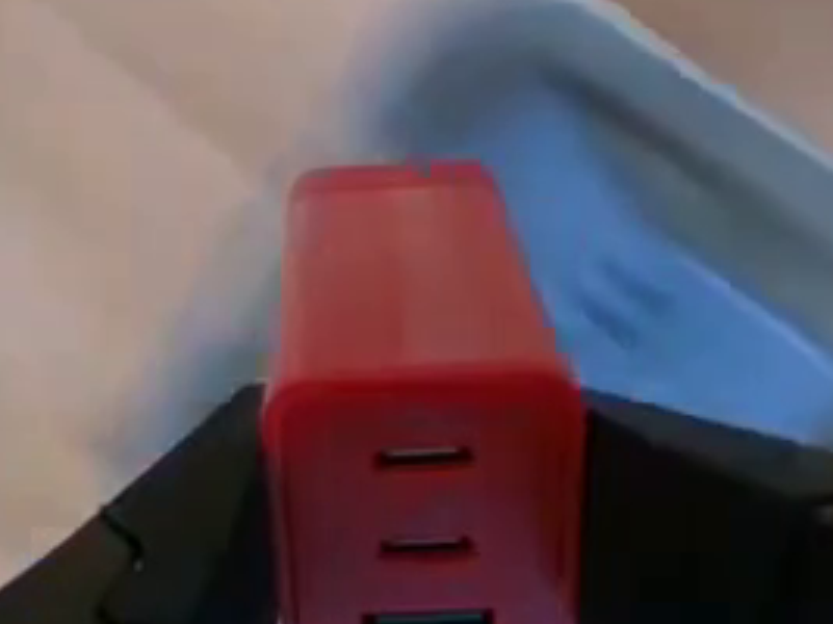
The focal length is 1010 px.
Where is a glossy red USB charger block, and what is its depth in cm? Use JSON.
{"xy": [425, 416], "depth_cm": 8.6}
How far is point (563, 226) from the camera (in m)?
0.261
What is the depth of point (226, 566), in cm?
6.9
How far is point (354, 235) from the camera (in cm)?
11.5
